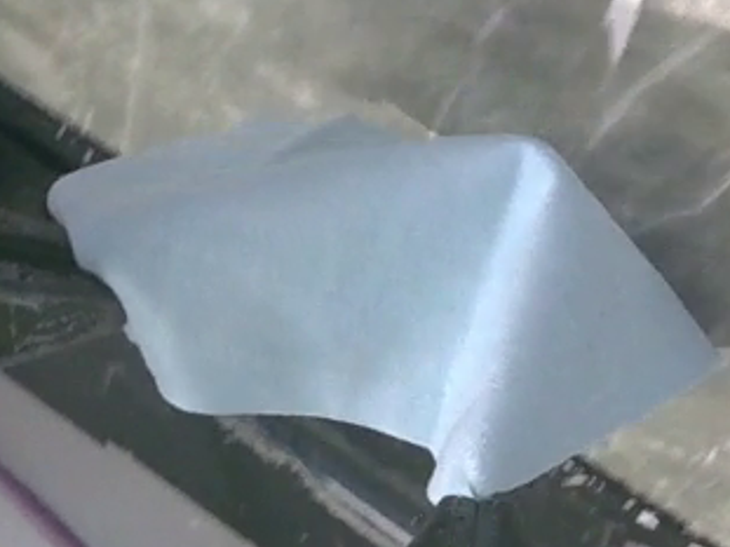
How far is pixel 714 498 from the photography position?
0.25 metres

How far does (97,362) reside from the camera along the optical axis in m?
0.40

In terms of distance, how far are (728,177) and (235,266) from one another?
111 mm

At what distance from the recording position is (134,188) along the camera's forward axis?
191 mm

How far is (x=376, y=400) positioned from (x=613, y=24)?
103 millimetres

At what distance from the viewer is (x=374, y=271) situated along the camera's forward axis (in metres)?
0.18

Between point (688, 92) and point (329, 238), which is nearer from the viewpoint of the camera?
point (329, 238)

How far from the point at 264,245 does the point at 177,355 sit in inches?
0.97

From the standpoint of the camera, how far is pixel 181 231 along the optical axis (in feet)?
0.60

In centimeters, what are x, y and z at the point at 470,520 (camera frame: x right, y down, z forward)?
(1.3, 3.1, 12.5)

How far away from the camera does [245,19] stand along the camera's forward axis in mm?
293

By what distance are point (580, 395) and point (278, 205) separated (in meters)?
0.06

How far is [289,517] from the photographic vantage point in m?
0.36

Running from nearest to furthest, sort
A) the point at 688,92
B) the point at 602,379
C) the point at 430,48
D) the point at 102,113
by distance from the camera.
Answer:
the point at 602,379
the point at 688,92
the point at 430,48
the point at 102,113

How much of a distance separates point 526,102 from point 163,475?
0.23 m

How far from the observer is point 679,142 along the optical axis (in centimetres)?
22.5

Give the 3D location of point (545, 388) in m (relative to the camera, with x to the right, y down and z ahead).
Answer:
(0.030, 0.019, 0.168)

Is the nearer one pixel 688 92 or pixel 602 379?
pixel 602 379

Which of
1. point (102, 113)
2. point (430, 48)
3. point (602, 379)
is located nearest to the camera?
point (602, 379)

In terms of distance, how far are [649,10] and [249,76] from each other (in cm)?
12.2

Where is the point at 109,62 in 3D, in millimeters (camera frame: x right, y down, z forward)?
(-76, -63, 334)

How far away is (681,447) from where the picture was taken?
25.4 cm
